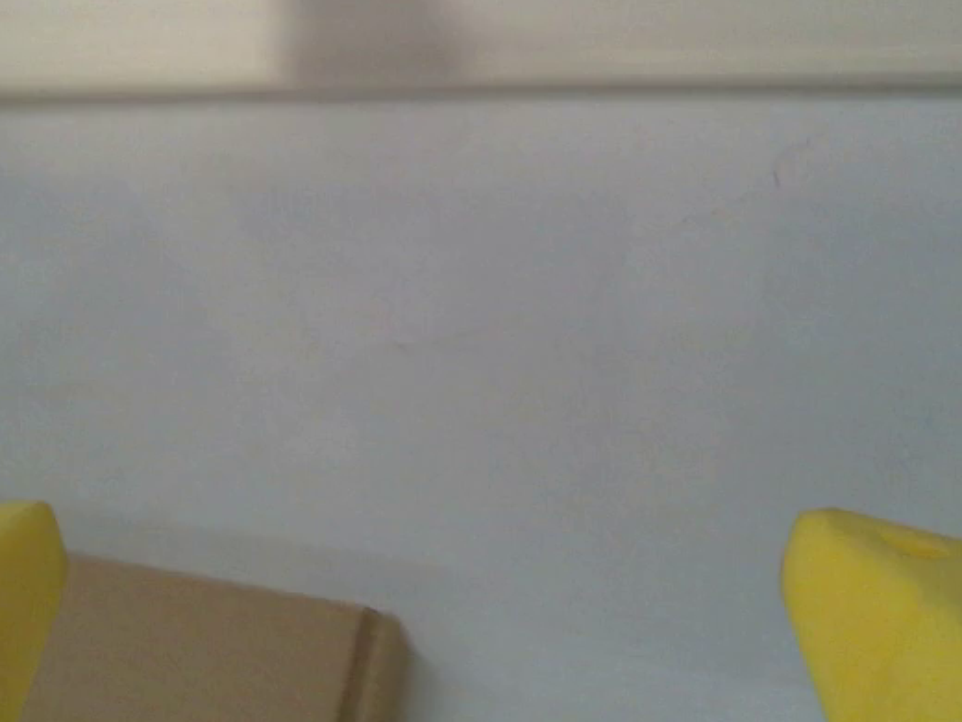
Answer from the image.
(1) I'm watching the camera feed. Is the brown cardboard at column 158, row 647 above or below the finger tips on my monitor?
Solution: Below.
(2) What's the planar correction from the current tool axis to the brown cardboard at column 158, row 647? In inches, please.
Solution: 4 inches left, 7 inches down.
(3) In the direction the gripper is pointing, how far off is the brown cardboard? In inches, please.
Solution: 5 inches.
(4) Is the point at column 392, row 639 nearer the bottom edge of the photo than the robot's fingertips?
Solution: Yes.
